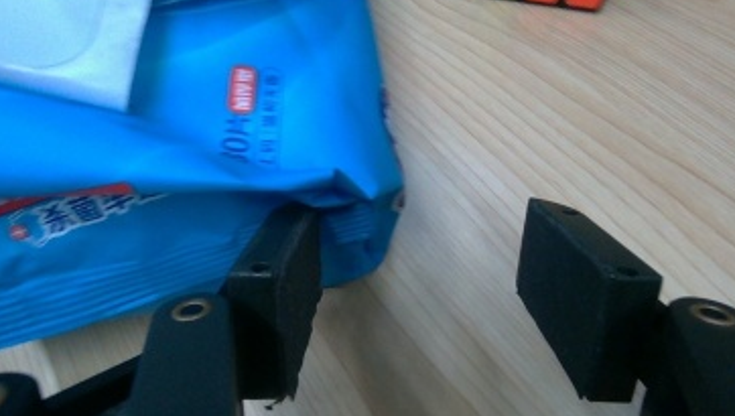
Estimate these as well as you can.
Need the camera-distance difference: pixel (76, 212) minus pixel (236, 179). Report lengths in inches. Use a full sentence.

Pixel (76, 212) is more remote from the camera than pixel (236, 179) by 0.9in.

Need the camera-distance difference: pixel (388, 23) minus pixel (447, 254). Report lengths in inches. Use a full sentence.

Pixel (388, 23) is more remote from the camera than pixel (447, 254) by 2.3in.

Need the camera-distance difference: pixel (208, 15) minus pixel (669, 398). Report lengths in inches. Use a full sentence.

Pixel (208, 15) is more remote from the camera than pixel (669, 398) by 3.6in.

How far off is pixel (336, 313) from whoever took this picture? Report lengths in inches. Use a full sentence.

Pixel (336, 313) lies at roughly 5.1in from the camera.

